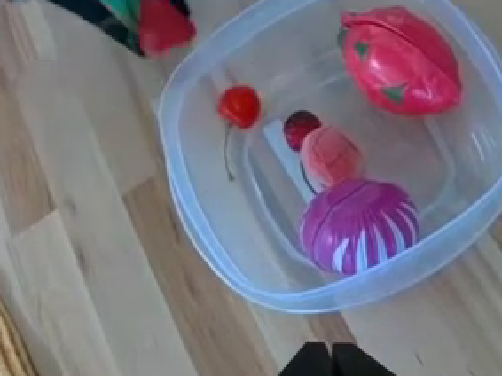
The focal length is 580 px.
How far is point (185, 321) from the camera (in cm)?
30.4
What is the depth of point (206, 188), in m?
0.316
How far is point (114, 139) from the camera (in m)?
0.341
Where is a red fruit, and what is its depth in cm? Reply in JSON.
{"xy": [401, 59], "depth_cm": 27.1}
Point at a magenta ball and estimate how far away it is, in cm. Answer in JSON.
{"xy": [362, 227], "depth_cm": 26.2}
